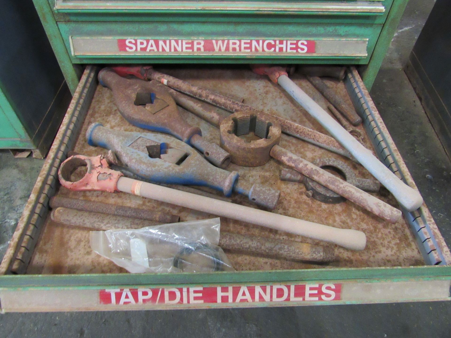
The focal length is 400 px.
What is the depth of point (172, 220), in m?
0.698
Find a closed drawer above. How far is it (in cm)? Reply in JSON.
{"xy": [219, 42], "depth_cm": 87.7}
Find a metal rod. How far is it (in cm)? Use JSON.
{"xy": [223, 239], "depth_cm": 67.2}
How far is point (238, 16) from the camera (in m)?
0.843
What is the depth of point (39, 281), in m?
0.604
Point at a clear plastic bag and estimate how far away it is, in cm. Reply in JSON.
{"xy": [165, 247], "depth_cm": 67.0}
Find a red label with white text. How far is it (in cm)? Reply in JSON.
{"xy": [221, 294], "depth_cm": 63.1}
